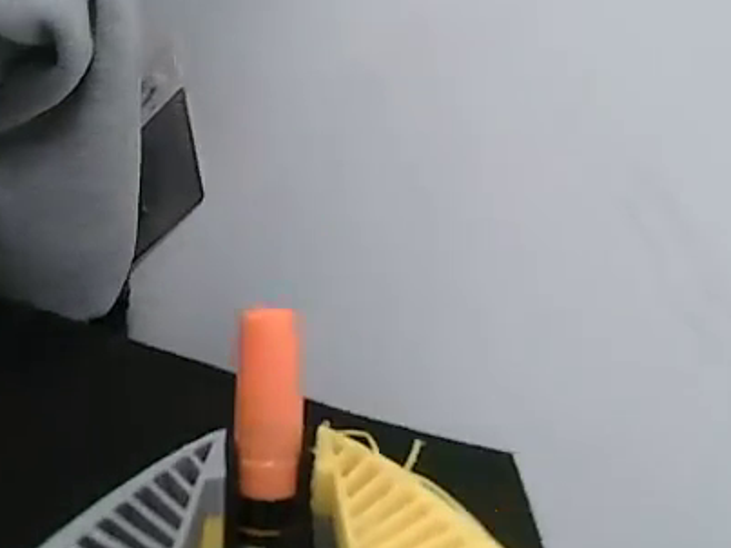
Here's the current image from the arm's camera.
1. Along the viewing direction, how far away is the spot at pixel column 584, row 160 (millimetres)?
712 millimetres
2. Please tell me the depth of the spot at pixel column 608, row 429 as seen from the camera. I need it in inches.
25.3 inches
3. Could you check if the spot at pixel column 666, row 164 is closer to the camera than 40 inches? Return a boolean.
True
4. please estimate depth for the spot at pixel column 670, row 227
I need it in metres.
0.653 metres
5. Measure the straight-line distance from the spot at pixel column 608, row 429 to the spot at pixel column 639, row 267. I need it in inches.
5.0 inches
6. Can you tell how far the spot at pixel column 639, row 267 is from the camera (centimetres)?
65.9 centimetres
